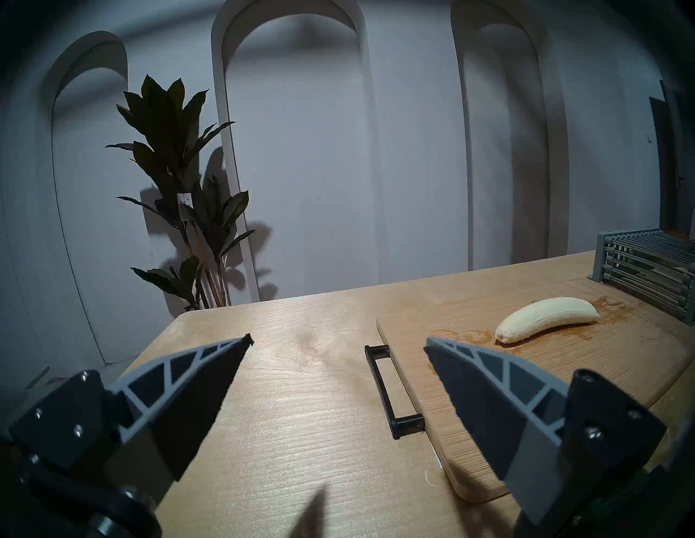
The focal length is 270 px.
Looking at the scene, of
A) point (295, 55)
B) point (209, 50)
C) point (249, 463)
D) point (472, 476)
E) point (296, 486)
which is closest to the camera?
point (472, 476)

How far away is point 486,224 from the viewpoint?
1722 mm

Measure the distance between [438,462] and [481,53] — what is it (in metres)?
2.156

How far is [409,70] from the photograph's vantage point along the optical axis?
1270 mm

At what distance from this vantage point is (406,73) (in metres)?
1.272

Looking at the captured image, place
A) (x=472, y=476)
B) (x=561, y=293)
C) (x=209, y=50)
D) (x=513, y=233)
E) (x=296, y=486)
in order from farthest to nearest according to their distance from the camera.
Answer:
(x=513, y=233) > (x=209, y=50) > (x=561, y=293) > (x=296, y=486) > (x=472, y=476)

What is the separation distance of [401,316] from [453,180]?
1334mm

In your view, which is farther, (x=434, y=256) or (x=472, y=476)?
(x=434, y=256)

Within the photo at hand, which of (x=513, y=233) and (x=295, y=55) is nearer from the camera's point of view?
(x=295, y=55)

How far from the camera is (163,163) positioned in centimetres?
105.4

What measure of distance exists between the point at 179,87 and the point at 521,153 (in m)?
2.000

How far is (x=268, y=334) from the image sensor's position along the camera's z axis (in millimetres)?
390

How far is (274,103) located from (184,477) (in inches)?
65.81

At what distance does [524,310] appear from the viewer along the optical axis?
27.3cm

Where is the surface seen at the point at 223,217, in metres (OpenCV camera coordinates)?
(-0.597, -0.252, 1.301)

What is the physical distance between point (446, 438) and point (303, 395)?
0.464ft

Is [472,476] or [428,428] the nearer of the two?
[472,476]

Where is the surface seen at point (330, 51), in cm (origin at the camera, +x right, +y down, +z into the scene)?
(-6.3, -123.3, 136.5)

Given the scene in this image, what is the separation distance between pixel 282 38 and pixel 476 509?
75.95 inches

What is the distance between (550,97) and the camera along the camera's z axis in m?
1.475

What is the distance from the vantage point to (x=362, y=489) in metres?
0.160

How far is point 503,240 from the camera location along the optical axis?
69.40 inches

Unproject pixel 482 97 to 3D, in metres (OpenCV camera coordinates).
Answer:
(0.905, -1.089, 1.516)
